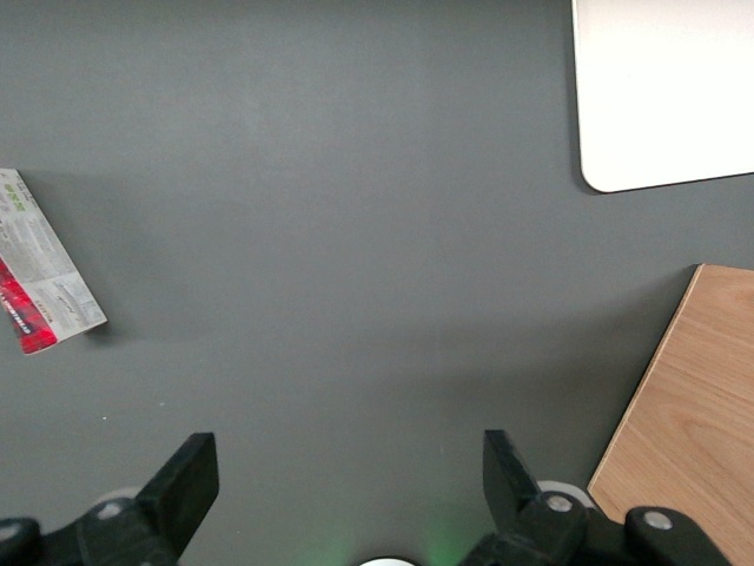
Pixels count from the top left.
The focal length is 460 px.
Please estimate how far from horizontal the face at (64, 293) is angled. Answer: Roughly 89°
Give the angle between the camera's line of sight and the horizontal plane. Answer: Roughly 80°
